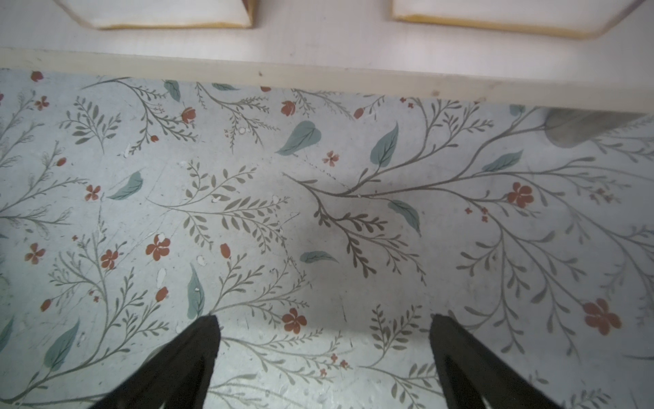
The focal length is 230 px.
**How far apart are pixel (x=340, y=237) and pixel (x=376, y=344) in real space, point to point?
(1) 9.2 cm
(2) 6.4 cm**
2

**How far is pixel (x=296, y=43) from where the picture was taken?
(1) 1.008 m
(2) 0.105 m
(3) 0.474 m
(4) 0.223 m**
2

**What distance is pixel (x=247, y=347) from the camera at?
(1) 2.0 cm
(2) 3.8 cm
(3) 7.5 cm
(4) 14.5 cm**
4

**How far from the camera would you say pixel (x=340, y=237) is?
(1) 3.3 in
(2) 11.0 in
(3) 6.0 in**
3

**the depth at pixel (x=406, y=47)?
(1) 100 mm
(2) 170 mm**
1

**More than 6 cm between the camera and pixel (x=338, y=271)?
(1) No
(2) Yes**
2

